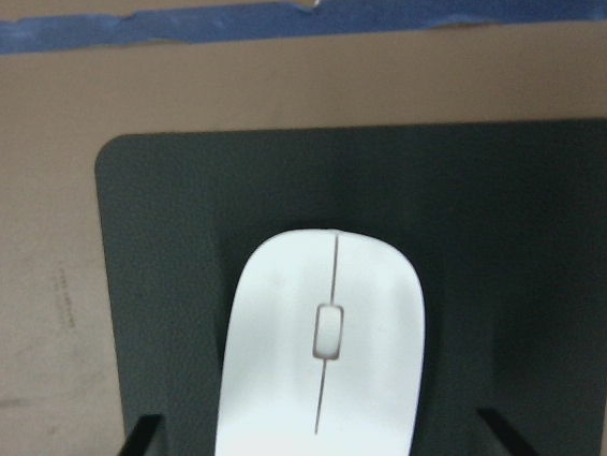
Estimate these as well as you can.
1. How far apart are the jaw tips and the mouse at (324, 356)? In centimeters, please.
I estimate 3.2 centimeters.
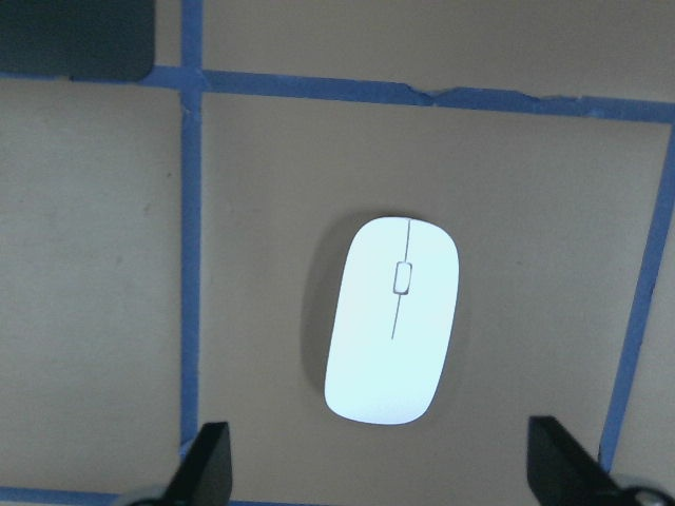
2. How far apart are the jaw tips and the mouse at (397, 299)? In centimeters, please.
I estimate 8.5 centimeters.
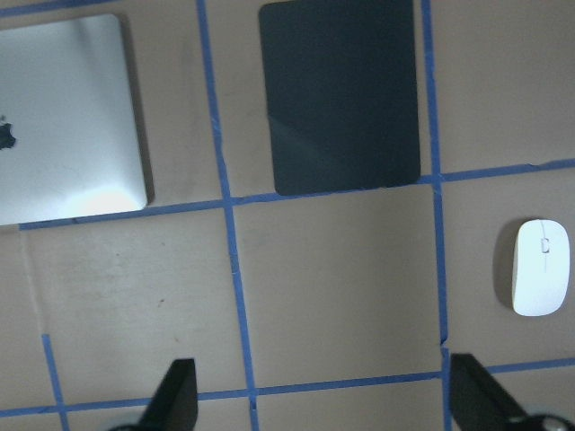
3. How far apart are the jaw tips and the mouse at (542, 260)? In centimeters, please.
I estimate 39.7 centimeters.
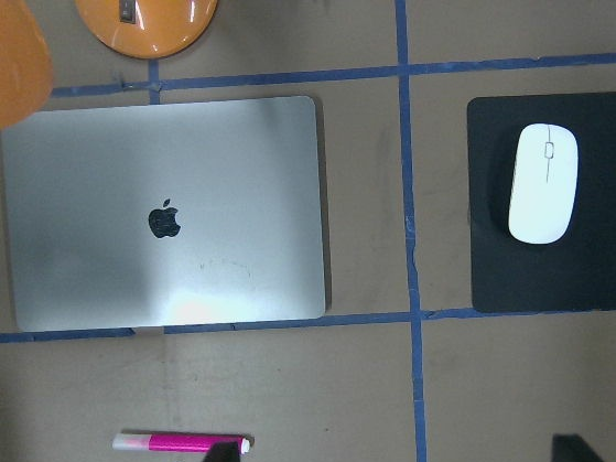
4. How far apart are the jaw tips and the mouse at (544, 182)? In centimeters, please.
I estimate 37.3 centimeters.
